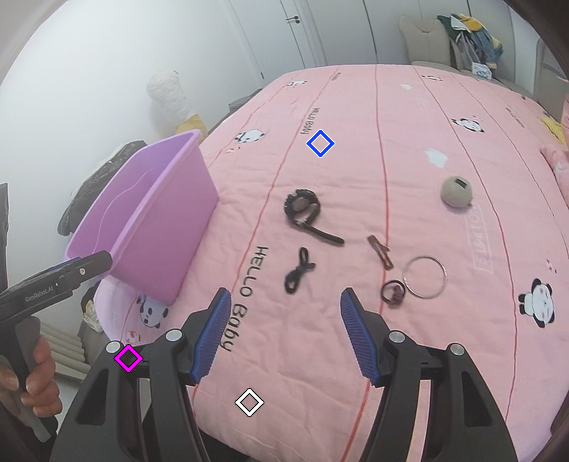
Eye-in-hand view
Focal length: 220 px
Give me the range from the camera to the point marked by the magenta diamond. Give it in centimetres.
6.3 cm.
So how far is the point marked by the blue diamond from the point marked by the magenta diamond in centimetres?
60.2 cm.
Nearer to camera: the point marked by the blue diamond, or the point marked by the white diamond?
The point marked by the white diamond.
